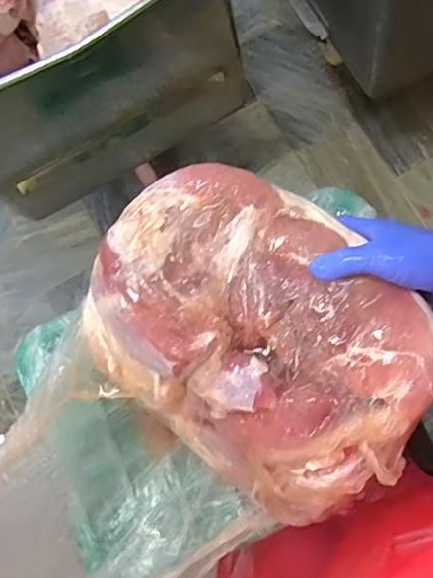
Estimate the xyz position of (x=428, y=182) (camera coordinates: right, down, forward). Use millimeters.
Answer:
(580, -290, 1475)

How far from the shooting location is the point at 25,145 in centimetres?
109.3

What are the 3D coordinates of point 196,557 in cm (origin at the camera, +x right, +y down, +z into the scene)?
(-2.1, 30.2, 63.3)

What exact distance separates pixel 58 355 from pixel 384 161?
118.2 cm

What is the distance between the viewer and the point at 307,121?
1.56 meters

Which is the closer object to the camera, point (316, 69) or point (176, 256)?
point (176, 256)

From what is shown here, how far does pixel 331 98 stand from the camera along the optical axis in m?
1.54

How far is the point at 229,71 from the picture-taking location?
3.863 feet

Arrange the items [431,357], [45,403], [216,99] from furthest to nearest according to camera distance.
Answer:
[216,99]
[45,403]
[431,357]

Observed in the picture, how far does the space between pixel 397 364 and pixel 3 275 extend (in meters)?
1.37

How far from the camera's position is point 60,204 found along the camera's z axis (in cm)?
131.3

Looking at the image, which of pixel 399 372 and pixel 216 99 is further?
pixel 216 99

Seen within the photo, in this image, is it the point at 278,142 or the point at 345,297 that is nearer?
the point at 345,297

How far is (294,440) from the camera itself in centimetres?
46.2

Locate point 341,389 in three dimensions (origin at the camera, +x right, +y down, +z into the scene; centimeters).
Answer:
(10.4, 8.3, 45.7)

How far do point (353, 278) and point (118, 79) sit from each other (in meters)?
0.76

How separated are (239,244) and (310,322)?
0.10m

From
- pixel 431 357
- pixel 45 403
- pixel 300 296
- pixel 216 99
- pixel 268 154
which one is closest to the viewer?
pixel 431 357

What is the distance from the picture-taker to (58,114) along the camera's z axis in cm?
106.6

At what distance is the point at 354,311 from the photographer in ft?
1.51

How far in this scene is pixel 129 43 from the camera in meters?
1.02

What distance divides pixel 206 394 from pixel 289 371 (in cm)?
7.8

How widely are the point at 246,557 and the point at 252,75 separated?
125.3 centimetres
